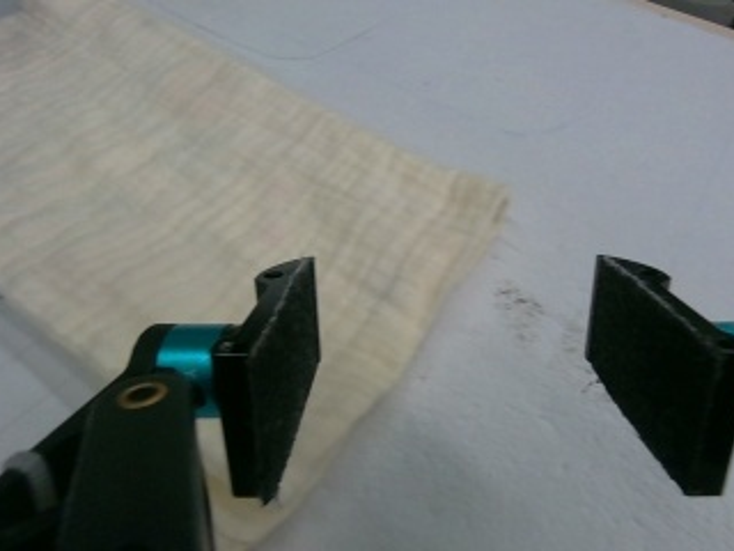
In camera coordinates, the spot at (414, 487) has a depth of one hundred thirty-five millimetres.
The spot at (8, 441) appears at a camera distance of one hundred forty-three millimetres.
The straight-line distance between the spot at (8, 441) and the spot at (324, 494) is eighty-eight millimetres.
